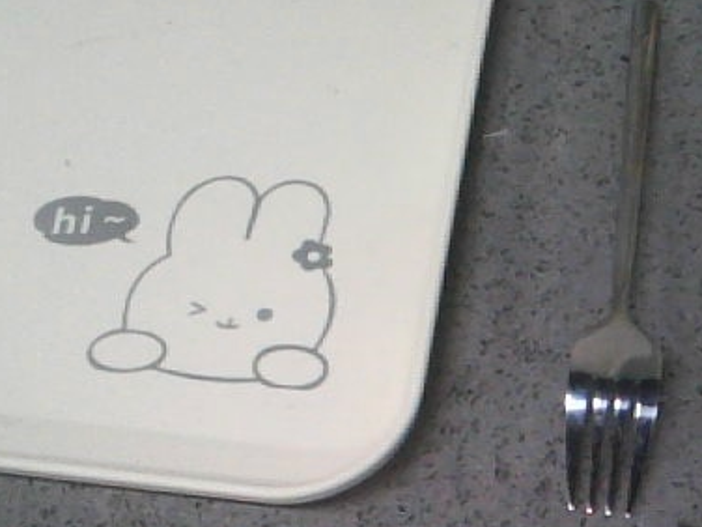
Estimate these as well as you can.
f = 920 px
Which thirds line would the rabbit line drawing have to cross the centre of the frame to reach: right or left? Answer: right
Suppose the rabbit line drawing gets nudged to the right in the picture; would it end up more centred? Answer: yes
